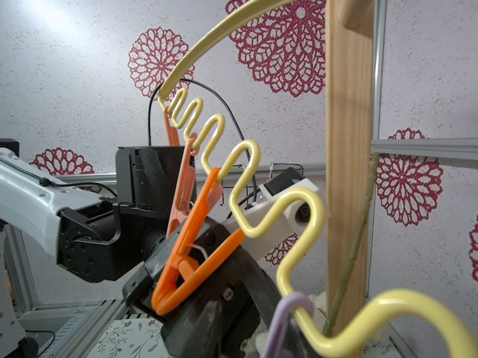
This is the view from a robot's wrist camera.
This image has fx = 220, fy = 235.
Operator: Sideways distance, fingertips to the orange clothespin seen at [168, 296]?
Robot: Close to 4.6 centimeters left.
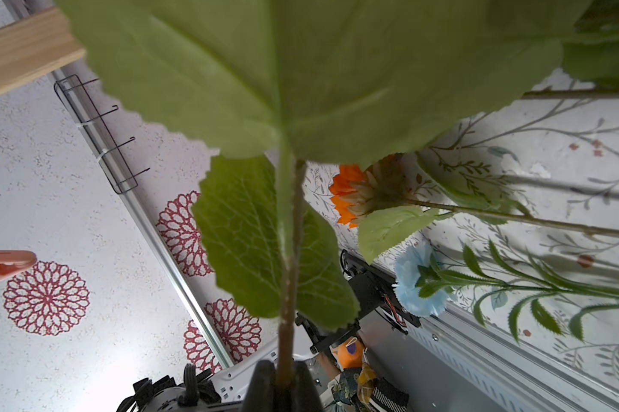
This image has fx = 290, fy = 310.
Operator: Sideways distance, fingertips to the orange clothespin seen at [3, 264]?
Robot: Close to 19.9 centimeters left.
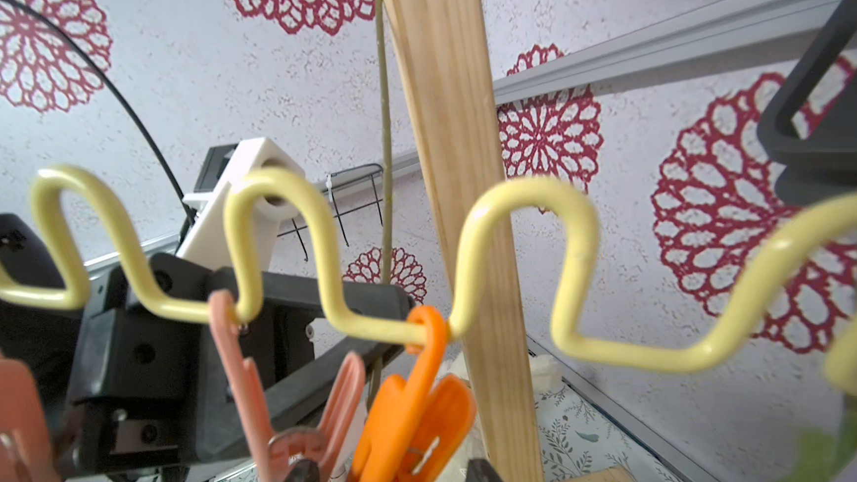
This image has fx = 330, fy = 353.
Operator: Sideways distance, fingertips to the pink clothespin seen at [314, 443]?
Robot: Close to 2.4 centimeters left.
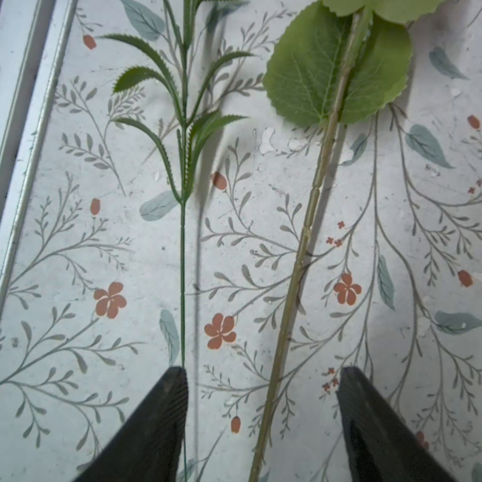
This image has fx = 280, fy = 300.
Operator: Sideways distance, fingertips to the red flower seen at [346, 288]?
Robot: Close to 4.6 centimeters right.
